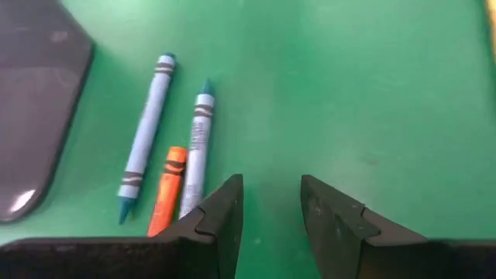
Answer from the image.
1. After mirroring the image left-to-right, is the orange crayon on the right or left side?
Right
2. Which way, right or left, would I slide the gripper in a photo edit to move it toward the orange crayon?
Left
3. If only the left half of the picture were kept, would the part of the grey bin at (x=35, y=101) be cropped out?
No
